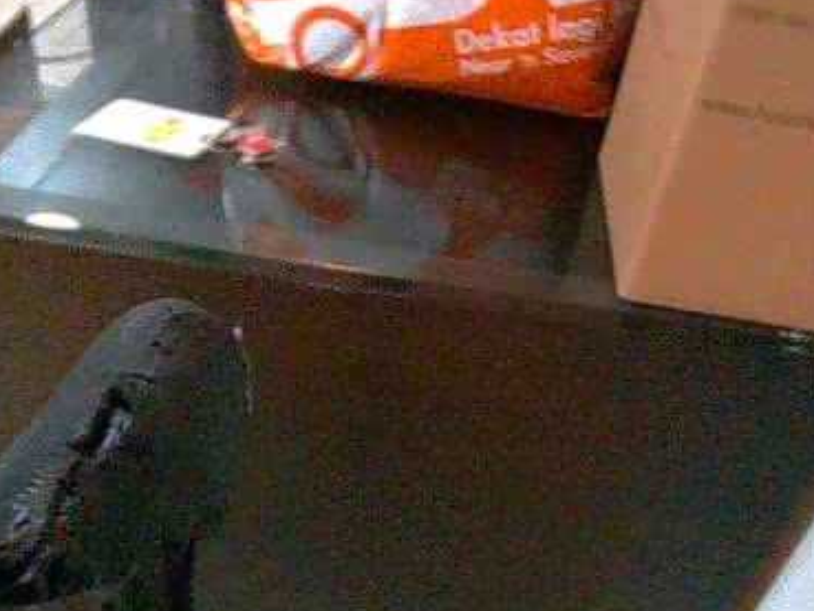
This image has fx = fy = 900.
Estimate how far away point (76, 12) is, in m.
0.67
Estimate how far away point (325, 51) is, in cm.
58.9
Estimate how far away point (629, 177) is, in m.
0.48
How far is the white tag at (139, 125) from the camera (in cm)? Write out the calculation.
Physical size ≈ 7.9 cm
Endpoints: (92, 115), (213, 141)
Size in pixels = √((213 - 92)² + (141 - 115)²) = 124 px
Depth = focal length · physical size / size in pixels = 900 · 7.9 / 124 = 57.3 cm
